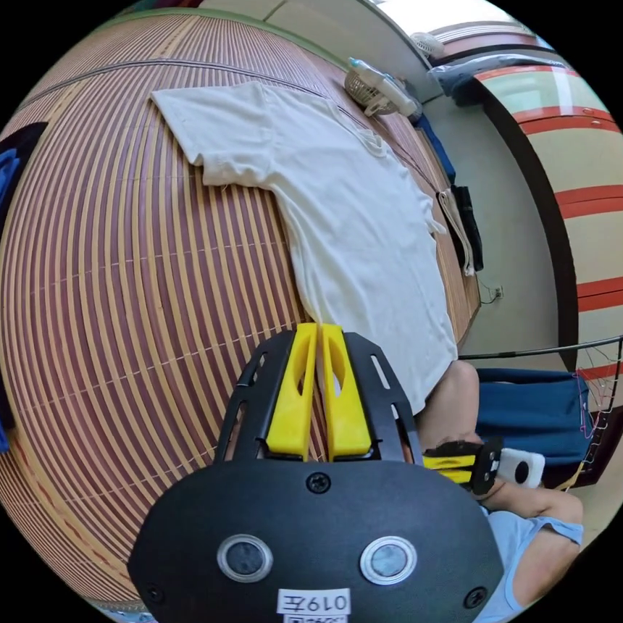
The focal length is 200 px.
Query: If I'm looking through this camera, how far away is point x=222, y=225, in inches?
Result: 7.5 in.
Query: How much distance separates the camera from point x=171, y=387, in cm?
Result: 14.0 cm.
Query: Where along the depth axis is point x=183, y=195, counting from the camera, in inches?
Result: 6.6 in.
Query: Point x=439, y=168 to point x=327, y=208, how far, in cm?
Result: 181.3 cm.
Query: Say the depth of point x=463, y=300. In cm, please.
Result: 92.1 cm.
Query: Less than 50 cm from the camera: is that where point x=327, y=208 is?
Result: Yep.
